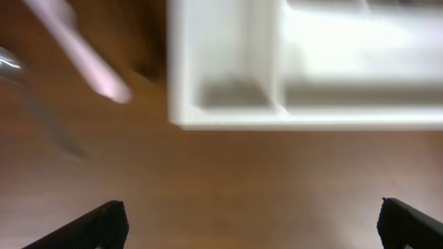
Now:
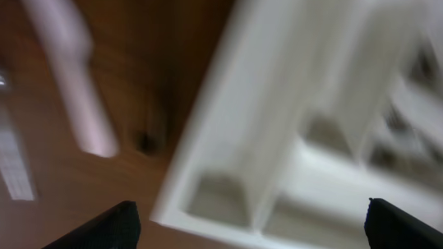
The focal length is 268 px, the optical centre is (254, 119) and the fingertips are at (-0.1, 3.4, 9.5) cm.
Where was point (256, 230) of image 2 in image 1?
[279, 106]
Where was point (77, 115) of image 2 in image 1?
[81, 64]
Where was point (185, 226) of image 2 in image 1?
[206, 120]
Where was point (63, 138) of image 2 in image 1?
[79, 89]
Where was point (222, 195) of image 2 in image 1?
[237, 95]
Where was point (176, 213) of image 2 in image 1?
[191, 108]
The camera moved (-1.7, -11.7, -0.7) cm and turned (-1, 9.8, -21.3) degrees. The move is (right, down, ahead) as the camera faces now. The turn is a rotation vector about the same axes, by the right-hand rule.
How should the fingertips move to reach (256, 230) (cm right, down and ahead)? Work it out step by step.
Same point in image 1: (279, 106)
Lens distortion: small
Without the rotation = (279, 106) rotated by (1, -9.8, 21.3) degrees = (238, 103)
Parallax in y = 103 − 230 = -127 px
Pixels from centre = 103 − 119 = -16 px
Depth = (focal length × move down − pixels from centre × move ahead) / parallax = (268 × (-11.7) − (-16) × (-0.7)) / (-127) = (-3135.6 − 11.2) / (-127) = -3146.8 / (-127) = 24.8 cm
Right of the camera = (x − centre x) × depth / focal length = (256 − 254) × 24.8 / 268 = 0.2 cm
Down from the camera = (y − centre y) × depth / focal length = (230 − 119) × 24.8 / 268 = 10.3 cm
Offset = (right, down, depth) − fingertips = (0.2, 10.3, 24.8) − (-0.1, 3.4, 9.5) = (0.3, 6.9, 15.3) cm
Would the fingertips close on that exact spot? no
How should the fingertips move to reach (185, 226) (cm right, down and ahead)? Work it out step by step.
Same point in image 1: (206, 120)
Lens distortion: small
Without the rotation = (206, 120) rotated by (1, -9.8, 21.3) degrees = (162, 88)
Parallax in y = 88 − 226 = -138 px
Pixels from centre = 88 − 119 = -31 px
Depth = (focal length × move down − pixels from centre × move ahead) / parallax = (268 × (-11.7) − (-31) × (-0.7)) / (-138) = (-3135.6 − 21.7) / (-138) = -3157.3 / (-138) = 22.9 cm
Right of the camera = (x − centre x) × depth / focal length = (185 − 254) × 22.9 / 268 = -5.9 cm
Down from the camera = (y − centre y) × depth / focal length = (226 − 119) × 22.9 / 268 = 9.1 cm
Offset = (right, down, depth) − fingertips = (-5.9, 9.1, 22.9) − (-0.1, 3.4, 9.5) = (-5.8, 5.7, 13.4) cm
Would the fingertips close on that exact spot? no
